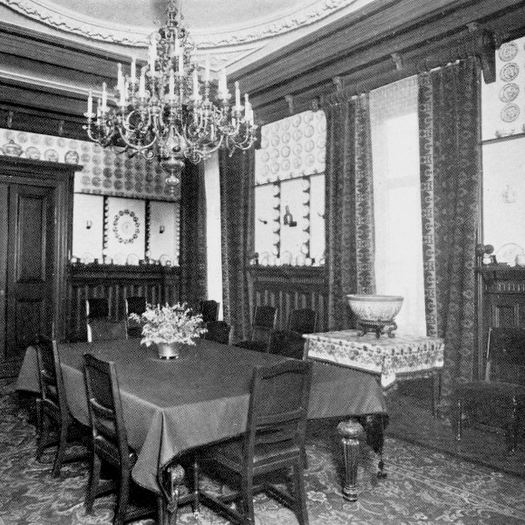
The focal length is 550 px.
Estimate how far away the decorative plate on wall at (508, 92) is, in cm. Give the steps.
Opposite edges: (499, 92), (519, 92)
Actual span ≈ 18.5 cm
Span in the image = 519 − 499 = 20 px
Depth = focal length × actual span / span in the image = 550 × 18.5 / 20 = 508.8 cm
